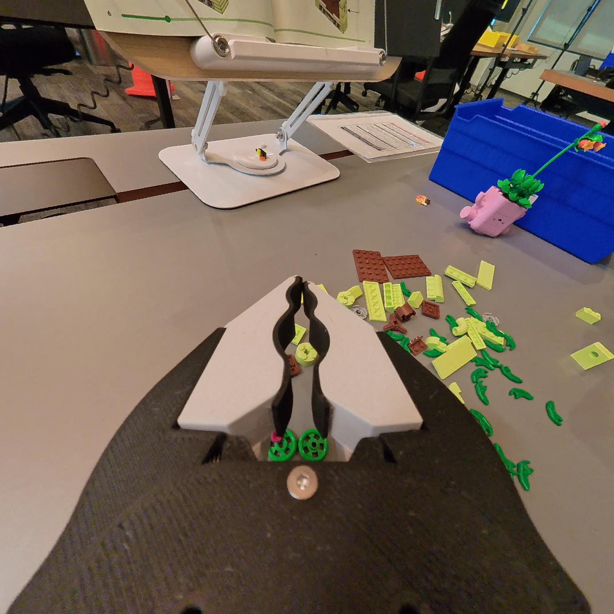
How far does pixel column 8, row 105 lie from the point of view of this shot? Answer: 54.2 in
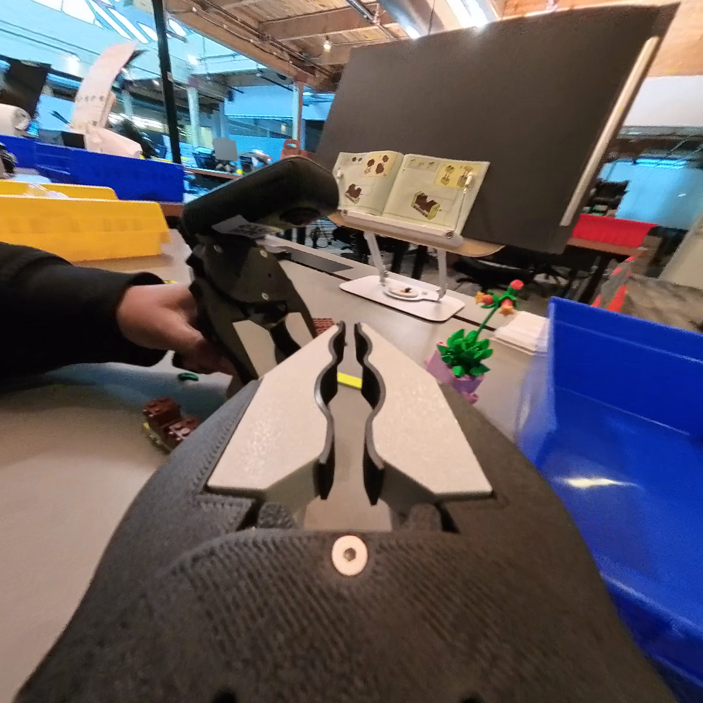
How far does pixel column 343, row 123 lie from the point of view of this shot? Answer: 21.5 in
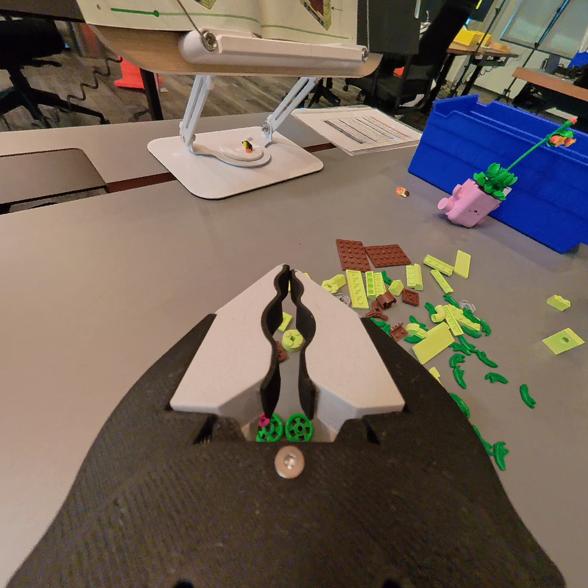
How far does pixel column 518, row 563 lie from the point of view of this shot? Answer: 1.6 in
